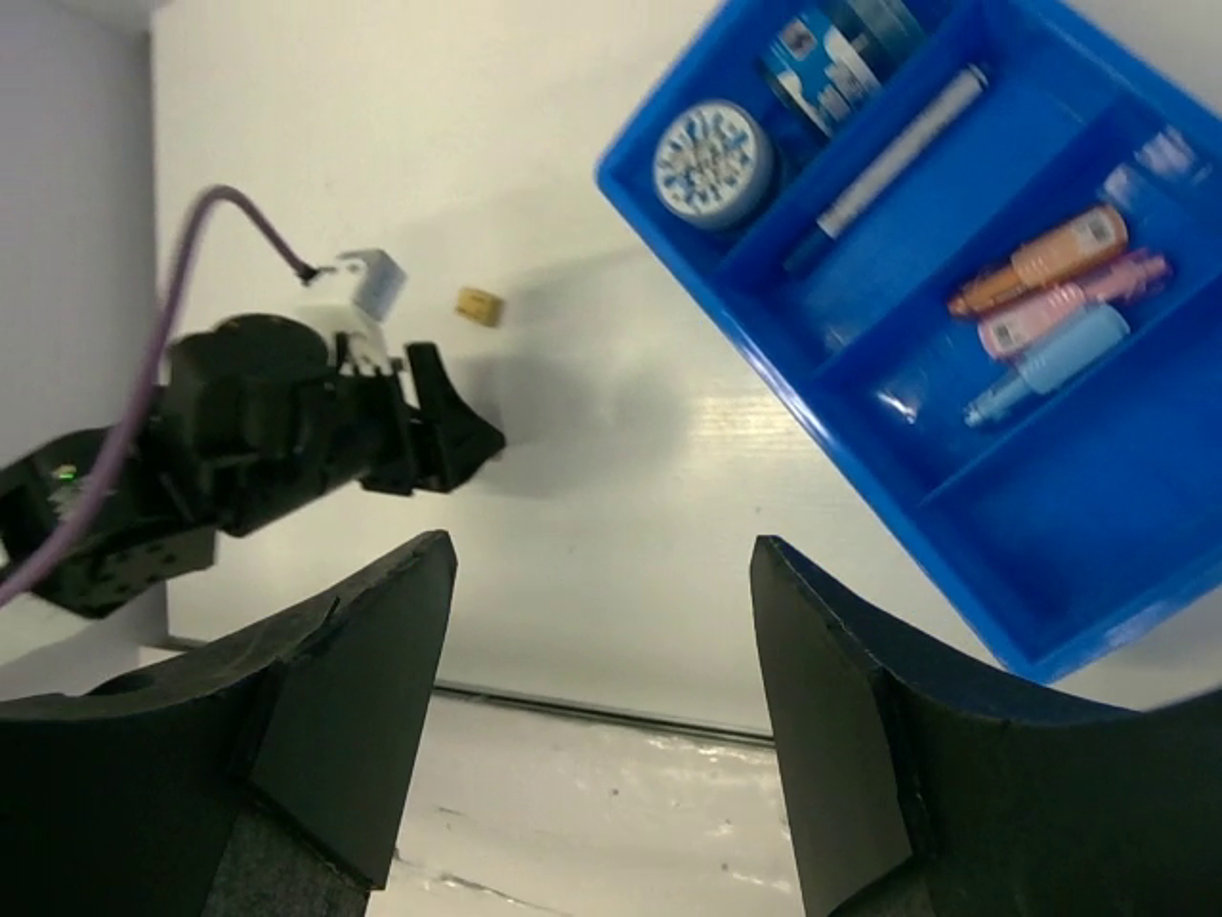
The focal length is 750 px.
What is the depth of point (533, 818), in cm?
55.1
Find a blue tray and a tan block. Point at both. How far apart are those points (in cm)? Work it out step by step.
Blue tray: pixel (1089, 575), depth ≈ 36.9 cm
Tan block: pixel (480, 304), depth ≈ 56.6 cm
Gap across the image ≈ 38.3 cm
Depth gap = 56.6 − 36.9 = 19.7 cm
Distance = √(gap across the image² + depth gap²) = √(38.3² + 19.7²) = 43.1 cm
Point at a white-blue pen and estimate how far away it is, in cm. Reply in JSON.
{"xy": [898, 161], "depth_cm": 40.3}
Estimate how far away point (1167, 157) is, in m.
0.320
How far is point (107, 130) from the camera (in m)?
0.832
